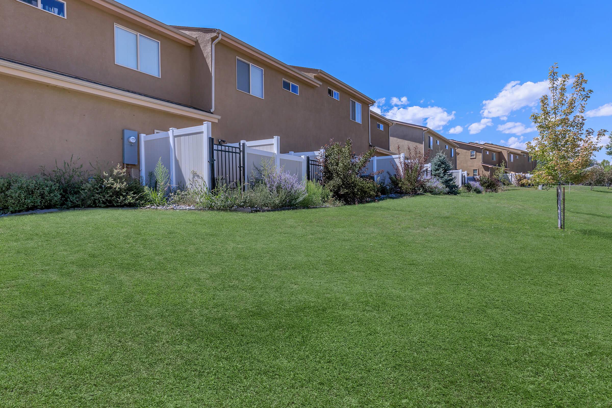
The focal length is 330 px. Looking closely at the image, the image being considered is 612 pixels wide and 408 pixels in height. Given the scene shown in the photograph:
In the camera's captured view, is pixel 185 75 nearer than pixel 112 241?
No

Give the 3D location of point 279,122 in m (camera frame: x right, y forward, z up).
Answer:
(-1.39, 17.30, 4.28)

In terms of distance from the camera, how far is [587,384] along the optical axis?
225cm

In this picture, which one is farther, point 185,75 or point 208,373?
point 185,75

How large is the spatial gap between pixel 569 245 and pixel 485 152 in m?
49.0

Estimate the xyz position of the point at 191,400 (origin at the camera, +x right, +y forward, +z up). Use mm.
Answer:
(-715, 2057, -1226)

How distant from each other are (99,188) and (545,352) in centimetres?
1032

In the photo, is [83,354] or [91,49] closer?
[83,354]

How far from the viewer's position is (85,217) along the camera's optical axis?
23.3 feet

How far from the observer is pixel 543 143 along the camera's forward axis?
8062mm

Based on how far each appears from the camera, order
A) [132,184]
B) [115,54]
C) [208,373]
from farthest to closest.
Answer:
[115,54] → [132,184] → [208,373]

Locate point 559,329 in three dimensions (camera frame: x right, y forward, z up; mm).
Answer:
(2291, 2982, -1132)

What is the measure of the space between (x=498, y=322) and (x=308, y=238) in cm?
369

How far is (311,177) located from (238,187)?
4755 millimetres

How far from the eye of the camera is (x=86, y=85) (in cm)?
988

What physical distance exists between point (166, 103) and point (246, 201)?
5358 millimetres

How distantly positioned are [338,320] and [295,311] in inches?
18.0

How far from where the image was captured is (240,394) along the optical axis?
211 centimetres

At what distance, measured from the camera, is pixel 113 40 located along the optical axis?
11938 mm

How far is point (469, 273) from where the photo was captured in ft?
14.7

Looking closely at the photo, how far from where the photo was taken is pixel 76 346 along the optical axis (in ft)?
8.54

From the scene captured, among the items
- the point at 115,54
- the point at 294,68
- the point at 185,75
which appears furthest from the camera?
the point at 294,68

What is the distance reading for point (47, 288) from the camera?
3.58 metres
